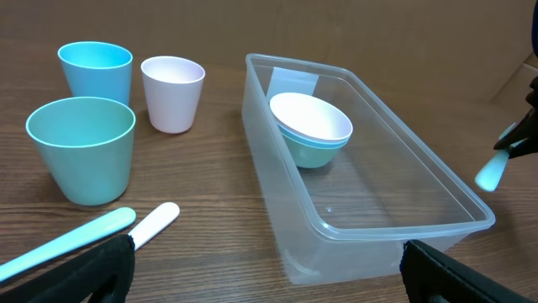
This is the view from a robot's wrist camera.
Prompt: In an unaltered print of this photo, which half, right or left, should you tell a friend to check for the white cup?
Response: left

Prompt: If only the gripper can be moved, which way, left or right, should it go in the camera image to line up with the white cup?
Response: left

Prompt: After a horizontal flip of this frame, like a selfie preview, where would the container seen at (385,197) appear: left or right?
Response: left

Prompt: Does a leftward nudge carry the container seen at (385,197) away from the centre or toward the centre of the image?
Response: toward the centre

